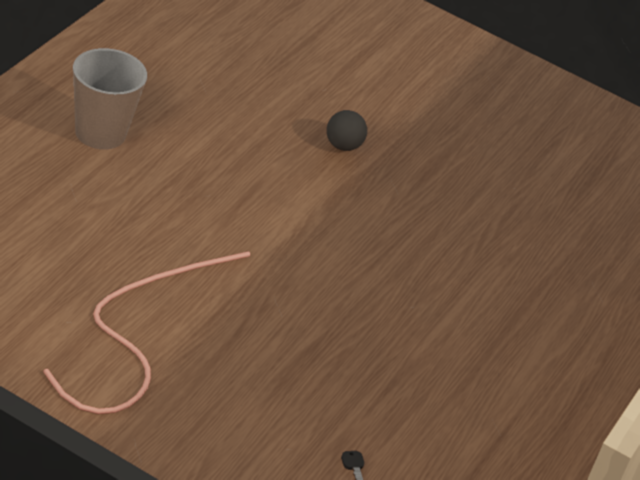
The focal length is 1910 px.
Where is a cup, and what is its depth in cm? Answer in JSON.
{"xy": [106, 96], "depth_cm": 186.7}
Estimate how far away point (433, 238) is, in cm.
192.4
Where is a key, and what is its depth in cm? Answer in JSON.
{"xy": [353, 462], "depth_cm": 167.2}
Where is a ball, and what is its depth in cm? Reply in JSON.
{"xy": [346, 130], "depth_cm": 197.0}
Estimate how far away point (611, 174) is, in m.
2.061
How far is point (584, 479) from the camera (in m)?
1.717
